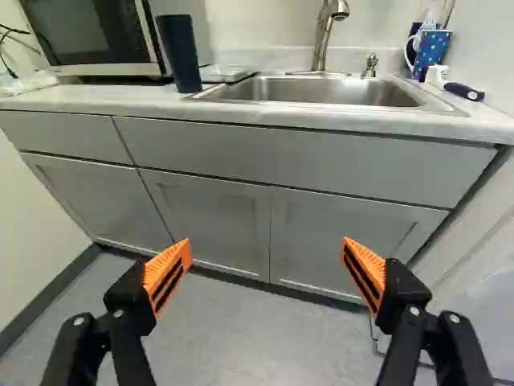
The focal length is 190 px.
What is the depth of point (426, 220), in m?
0.489
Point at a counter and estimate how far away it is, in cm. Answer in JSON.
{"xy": [88, 98], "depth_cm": 53.4}
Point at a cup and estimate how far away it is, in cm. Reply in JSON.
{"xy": [179, 53], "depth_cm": 48.6}
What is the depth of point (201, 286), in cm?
96.5
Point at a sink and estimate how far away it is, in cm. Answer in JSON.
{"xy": [313, 90], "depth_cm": 76.5}
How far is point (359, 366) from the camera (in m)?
0.711
